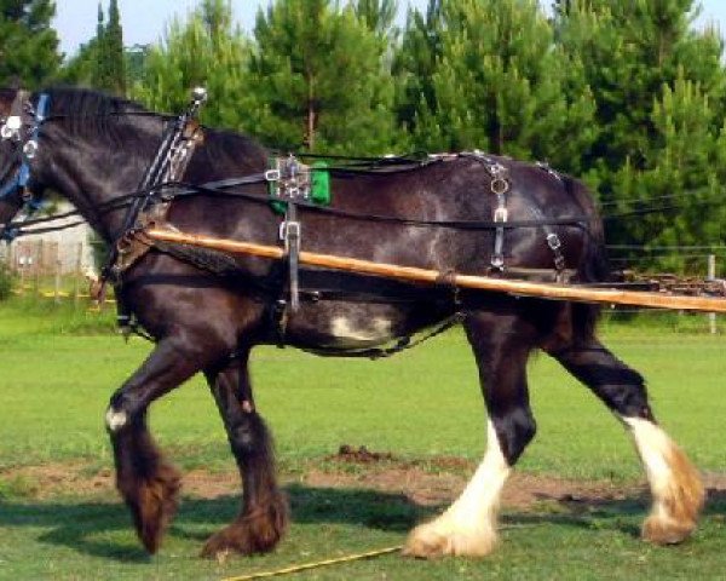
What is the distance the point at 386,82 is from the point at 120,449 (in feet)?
109

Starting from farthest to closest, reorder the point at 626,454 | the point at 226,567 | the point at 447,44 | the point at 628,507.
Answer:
1. the point at 447,44
2. the point at 626,454
3. the point at 628,507
4. the point at 226,567

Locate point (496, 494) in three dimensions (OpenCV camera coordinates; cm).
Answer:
(73, 112, 905)

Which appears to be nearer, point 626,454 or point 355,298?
point 355,298

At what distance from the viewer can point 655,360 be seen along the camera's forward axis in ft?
88.9

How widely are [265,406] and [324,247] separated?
35.8 feet

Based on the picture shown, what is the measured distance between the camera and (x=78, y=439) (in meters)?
15.4

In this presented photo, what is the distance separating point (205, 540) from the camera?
9727 millimetres

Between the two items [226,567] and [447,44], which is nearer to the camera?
[226,567]

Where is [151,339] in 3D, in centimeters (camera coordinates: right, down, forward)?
(-118, 27, 927)

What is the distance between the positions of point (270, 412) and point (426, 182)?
1009 centimetres

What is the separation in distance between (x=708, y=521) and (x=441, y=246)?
242cm

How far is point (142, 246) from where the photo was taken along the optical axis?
8992 millimetres

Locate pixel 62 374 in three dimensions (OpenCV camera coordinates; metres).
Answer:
(-4.43, 1.24, 24.36)

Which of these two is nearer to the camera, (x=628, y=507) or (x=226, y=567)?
(x=226, y=567)

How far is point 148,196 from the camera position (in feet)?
30.0

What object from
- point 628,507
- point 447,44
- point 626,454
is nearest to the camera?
point 628,507

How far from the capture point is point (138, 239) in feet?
29.5

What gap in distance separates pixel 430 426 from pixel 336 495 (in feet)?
20.8

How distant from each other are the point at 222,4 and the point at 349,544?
113 ft

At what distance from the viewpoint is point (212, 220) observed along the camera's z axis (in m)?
9.15

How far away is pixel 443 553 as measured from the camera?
28.9 feet

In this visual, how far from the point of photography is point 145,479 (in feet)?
29.1
